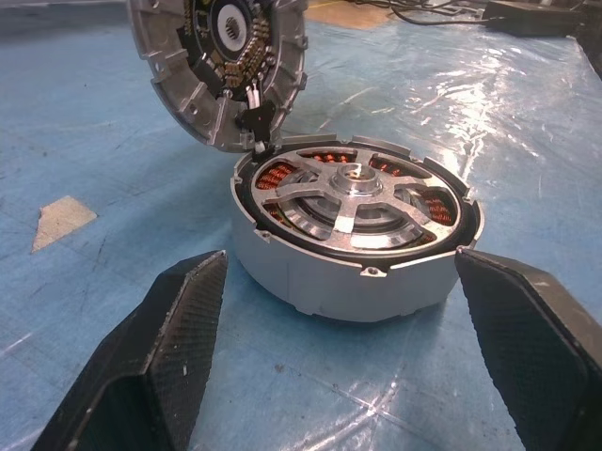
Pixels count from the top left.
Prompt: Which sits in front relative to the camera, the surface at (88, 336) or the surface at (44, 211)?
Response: The surface at (88, 336) is closer to the camera.

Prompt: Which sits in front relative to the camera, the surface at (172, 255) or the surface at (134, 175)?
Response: The surface at (172, 255) is closer to the camera.

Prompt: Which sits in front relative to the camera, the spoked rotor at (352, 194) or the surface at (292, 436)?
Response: The surface at (292, 436) is closer to the camera.

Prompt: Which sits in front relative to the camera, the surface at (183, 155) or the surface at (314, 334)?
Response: The surface at (314, 334) is closer to the camera.

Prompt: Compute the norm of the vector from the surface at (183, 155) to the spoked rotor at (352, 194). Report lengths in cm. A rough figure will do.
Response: Around 13 centimeters, point to point.

